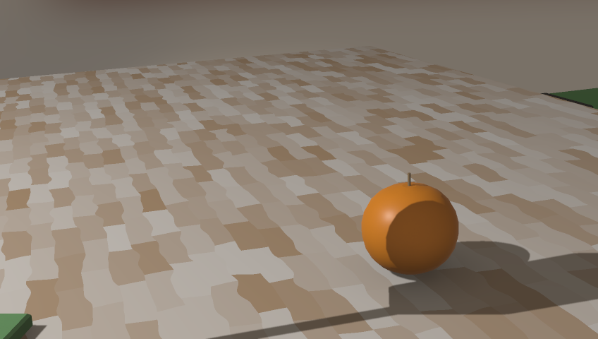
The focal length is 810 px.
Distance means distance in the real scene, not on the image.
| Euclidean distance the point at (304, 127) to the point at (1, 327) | 658 millimeters |
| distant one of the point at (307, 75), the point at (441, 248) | the point at (307, 75) |
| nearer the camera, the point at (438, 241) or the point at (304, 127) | the point at (438, 241) |
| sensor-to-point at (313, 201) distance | 831 millimeters |
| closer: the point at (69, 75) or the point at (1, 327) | the point at (1, 327) |
